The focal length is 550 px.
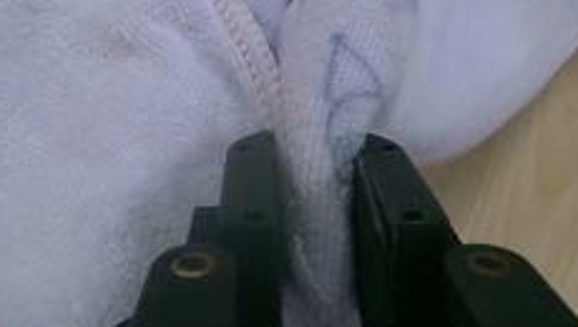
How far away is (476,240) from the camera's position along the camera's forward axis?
0.498ft

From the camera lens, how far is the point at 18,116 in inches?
4.09

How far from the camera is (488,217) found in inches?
6.20

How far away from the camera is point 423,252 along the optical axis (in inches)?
3.00

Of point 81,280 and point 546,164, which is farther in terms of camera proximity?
point 546,164

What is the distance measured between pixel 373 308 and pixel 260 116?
49mm

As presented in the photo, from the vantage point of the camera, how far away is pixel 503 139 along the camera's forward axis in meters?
0.173

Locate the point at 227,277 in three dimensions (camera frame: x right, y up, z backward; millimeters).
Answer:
(-8, -14, -67)

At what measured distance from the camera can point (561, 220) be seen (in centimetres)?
16.6

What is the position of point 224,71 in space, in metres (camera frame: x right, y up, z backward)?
(-0.014, 0.020, -0.119)

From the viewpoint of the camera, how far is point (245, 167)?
92mm

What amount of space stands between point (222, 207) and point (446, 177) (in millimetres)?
95

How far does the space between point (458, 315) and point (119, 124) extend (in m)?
0.072

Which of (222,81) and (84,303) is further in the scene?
(222,81)

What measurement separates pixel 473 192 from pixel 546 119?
1.79 inches

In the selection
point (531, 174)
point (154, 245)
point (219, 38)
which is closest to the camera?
point (154, 245)

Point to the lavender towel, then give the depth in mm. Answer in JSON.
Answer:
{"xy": [104, 132], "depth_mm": 105}

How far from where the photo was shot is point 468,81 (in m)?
0.139
